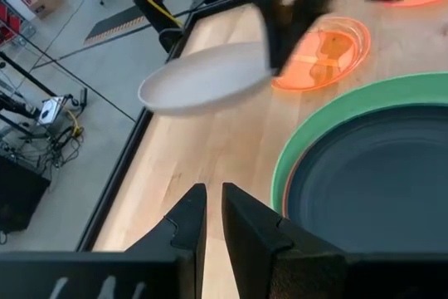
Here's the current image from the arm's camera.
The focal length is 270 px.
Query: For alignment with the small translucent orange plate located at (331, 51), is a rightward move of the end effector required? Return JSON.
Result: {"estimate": true}
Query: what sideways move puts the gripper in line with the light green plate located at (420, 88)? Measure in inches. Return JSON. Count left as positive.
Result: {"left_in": -9.0}
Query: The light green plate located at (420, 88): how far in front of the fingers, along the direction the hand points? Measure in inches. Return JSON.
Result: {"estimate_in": 7.3}
